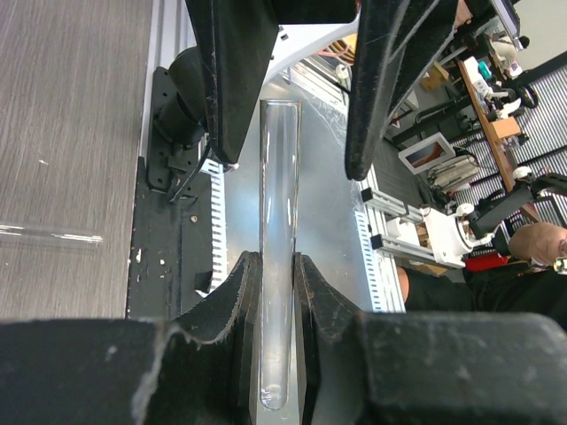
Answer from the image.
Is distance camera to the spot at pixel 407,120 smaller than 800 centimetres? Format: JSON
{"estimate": true}
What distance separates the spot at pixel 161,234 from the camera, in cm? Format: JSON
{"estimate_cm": 42.3}
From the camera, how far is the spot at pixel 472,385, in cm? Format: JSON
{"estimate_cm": 3.0}
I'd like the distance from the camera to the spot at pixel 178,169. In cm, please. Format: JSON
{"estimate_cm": 45.9}
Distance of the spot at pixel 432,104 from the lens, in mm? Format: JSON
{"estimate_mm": 4265}
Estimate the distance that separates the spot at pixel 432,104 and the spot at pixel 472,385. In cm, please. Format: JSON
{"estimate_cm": 480.9}
